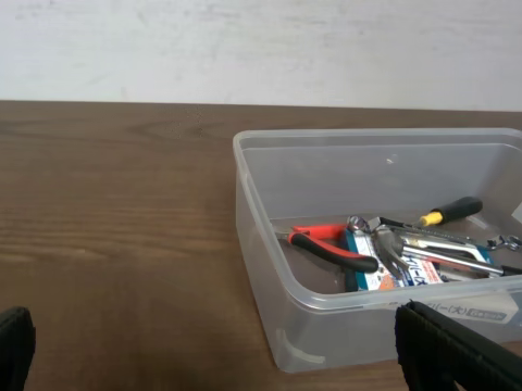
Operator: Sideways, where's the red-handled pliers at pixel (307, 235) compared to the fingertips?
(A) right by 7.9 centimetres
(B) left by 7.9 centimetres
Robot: (A) right by 7.9 centimetres
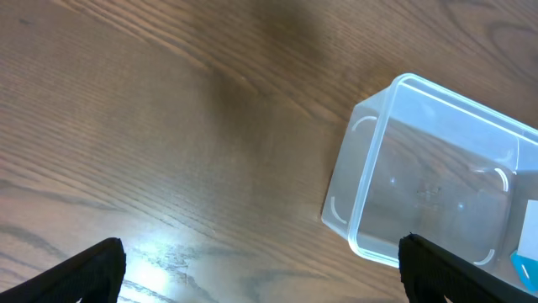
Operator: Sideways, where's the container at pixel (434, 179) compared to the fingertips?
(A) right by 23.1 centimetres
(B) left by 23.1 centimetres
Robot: (A) right by 23.1 centimetres
